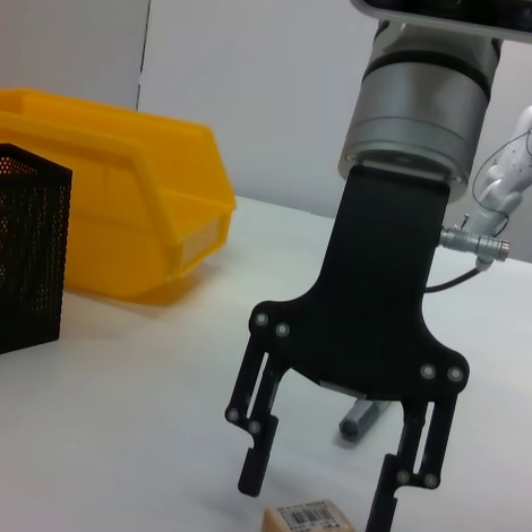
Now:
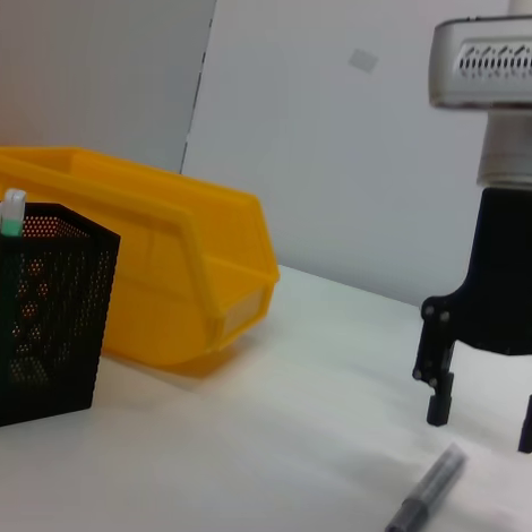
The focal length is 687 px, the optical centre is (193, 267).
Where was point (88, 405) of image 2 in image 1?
[56, 337]
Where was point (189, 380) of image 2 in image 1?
[154, 309]
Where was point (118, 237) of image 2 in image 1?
[69, 171]
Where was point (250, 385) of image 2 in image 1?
[213, 309]
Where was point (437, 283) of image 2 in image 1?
hidden
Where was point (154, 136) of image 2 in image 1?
[105, 73]
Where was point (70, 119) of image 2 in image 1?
[17, 60]
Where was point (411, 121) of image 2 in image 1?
[360, 43]
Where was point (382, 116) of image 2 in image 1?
[331, 39]
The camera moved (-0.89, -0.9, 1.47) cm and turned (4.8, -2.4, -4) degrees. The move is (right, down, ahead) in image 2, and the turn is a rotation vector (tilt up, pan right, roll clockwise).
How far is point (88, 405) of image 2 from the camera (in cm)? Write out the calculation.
In image 1: (56, 337)
Lens distortion: small
Without the rotation = (56, 337) rotated by (-4.8, 2.4, 4) degrees = (78, 386)
Shift in y = 386 - 405 = -19 px
Pixels from centre = 386 - 267 = 119 px
Depth = (focal length * move down - pixels from centre * move ahead) / shift = (687 * (-0.9) - 119 * 1.47) / (-19) = (-618.3 - 174.93) / (-19) = -793.23 / (-19) = 41.7 cm
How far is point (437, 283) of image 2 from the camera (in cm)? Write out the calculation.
In image 1: hidden, so can't triangulate
Depth: about 83.4 cm
